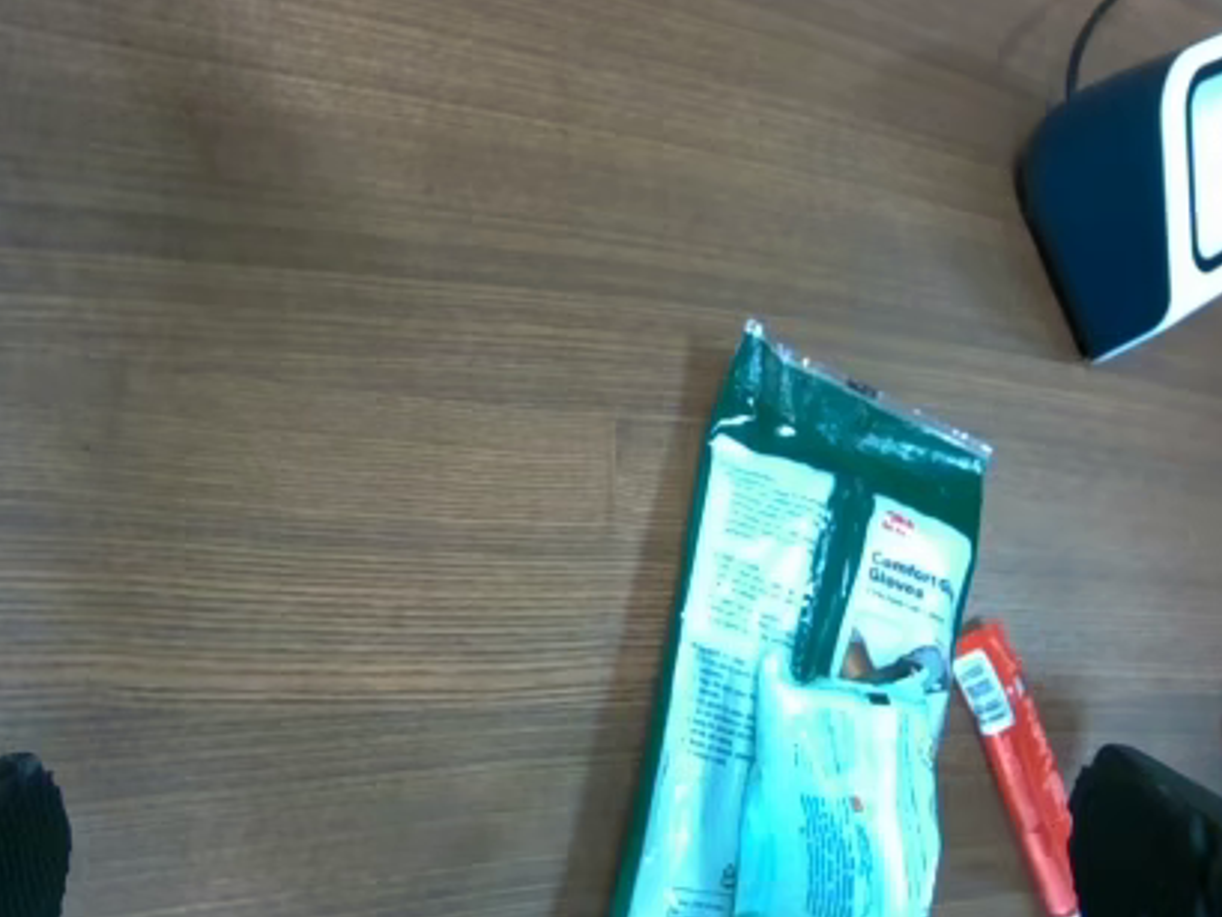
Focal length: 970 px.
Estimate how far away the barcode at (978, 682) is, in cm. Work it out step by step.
Real span ≈ 3.4 cm
Edge pixels: (964, 655), (1002, 729)
Apparent span = √((1002 - 964)² + (729 - 655)²) = 83 px
Depth = focal length × real span / apparent span = 970 × 3.4 / 83 = 39.7 cm
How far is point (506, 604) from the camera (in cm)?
32.5
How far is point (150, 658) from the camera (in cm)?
27.9
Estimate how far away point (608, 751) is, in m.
0.332
